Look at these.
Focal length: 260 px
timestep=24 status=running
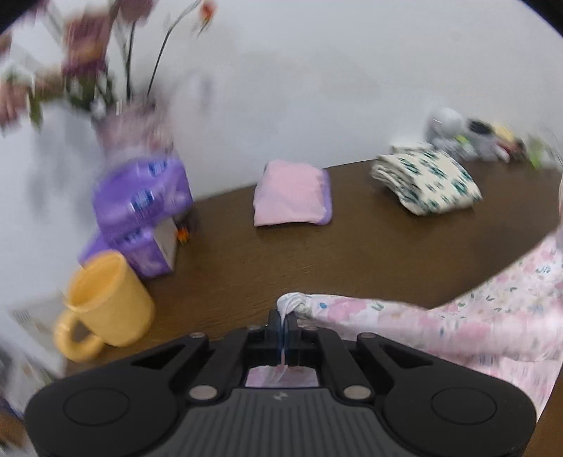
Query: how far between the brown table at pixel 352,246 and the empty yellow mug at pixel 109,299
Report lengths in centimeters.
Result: 29.9 cm
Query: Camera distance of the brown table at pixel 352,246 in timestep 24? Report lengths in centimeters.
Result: 33.0 cm
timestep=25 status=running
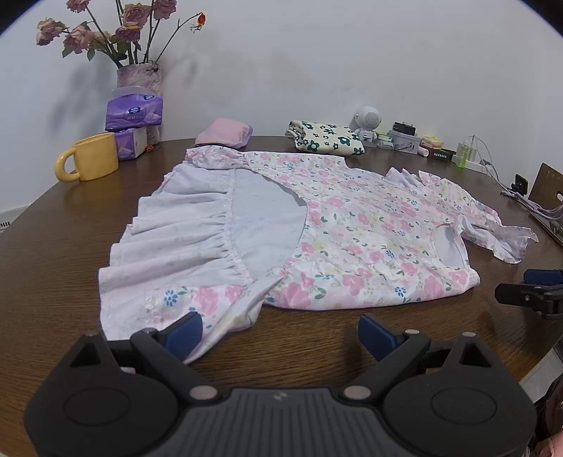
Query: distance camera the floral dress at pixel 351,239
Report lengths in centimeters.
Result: 25.6 cm
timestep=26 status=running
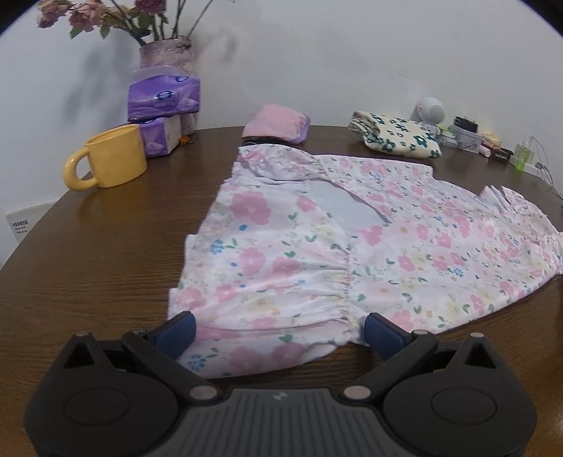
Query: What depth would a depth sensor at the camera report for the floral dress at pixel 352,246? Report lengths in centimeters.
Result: 19.5 cm
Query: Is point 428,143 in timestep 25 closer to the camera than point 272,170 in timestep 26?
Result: no
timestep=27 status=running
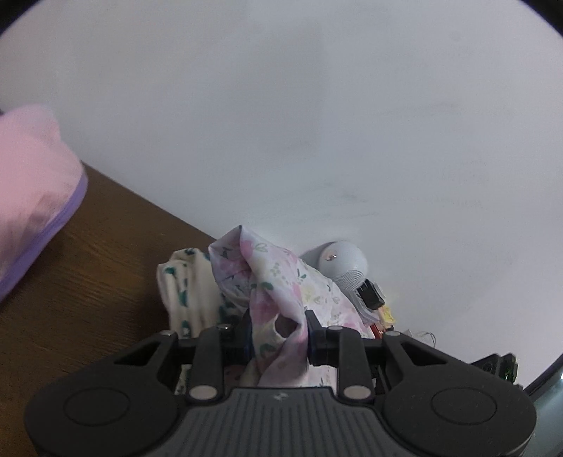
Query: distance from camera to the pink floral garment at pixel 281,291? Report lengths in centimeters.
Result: 11.8 cm
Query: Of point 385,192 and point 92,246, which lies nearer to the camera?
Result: point 92,246
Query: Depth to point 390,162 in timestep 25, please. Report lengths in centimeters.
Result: 59.6 cm
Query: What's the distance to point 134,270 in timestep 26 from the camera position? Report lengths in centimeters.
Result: 19.2 cm
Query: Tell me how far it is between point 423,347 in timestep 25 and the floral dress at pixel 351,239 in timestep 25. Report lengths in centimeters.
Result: 18.5 cm
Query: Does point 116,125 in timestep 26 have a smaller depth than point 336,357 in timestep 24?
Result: no
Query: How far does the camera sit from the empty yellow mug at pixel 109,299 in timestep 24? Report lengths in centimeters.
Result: 23.4 cm
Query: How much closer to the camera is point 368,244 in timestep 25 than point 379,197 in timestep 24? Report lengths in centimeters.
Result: 16.1 cm
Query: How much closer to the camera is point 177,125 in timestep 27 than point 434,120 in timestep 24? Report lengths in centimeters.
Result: 26.2 cm
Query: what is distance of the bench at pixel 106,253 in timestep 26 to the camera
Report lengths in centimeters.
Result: 20.9 cm
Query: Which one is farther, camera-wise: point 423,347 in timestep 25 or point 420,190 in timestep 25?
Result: point 420,190 in timestep 25
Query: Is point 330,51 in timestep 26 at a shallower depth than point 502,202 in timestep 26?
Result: no
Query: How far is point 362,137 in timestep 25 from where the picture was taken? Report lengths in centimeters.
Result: 75.3 cm
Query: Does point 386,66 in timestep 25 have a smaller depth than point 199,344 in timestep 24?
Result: no
